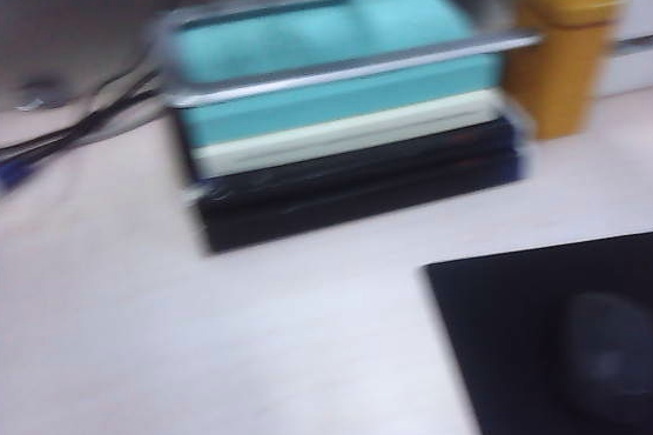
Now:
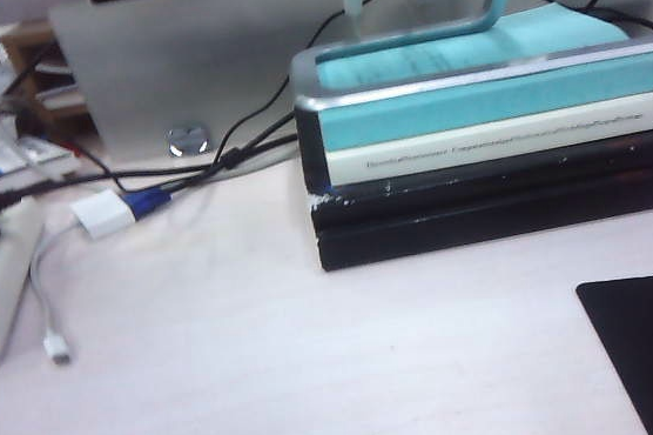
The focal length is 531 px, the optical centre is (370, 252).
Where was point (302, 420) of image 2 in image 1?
[199, 406]
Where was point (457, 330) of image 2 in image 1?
[326, 313]
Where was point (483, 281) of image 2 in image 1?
[348, 263]
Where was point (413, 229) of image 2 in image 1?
[288, 216]
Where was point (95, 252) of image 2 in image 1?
out of view
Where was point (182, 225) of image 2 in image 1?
[54, 199]
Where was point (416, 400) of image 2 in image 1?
[293, 380]
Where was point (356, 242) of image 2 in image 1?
[235, 230]
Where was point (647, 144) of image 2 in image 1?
[479, 136]
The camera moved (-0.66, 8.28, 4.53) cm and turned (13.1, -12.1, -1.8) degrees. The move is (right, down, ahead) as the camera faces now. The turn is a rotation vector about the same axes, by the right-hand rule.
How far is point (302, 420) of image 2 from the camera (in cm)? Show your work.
Same point in image 1: (199, 406)
Lens distortion: small
Corrected for the turn = (199, 406) rotated by (-13.1, 12.1, 1.8) degrees = (300, 534)
Shift in y = 534 - 420 = 114 px
Pixels from centre = 534 - 252 = 282 px
Depth = (focal length · move down - pixels from centre · move ahead) / shift = (531 · 8.28 - 282 · 4.53) / 114 = (4396.68 - 1277.46) / 114 = 3119.22 / 114 = 27.4 cm
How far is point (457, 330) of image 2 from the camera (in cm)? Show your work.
Same point in image 1: (326, 313)
Lens distortion: small
Corrected for the turn = (326, 313) rotated by (-13.1, 12.1, 1.8) degrees = (436, 443)
Shift in y = 443 - 330 = 113 px
Pixels from centre = 443 - 252 = 191 px
Depth = (focal length · move down - pixels from centre · move ahead) / shift = (531 · 8.28 - 191 · 4.53) / 113 = (4396.68 - 865.23) / 113 = 3531.45 / 113 = 31.3 cm
